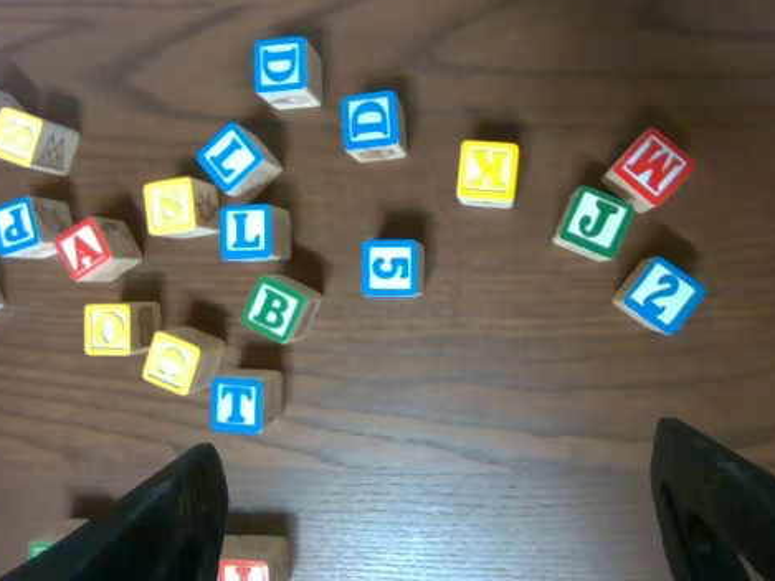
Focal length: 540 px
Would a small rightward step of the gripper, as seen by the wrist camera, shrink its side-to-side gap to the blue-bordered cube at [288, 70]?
no
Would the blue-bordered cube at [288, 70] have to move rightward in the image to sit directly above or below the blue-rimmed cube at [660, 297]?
yes
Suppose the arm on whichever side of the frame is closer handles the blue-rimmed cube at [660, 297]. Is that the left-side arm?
no
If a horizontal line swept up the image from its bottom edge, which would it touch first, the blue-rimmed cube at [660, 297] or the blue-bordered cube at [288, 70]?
the blue-rimmed cube
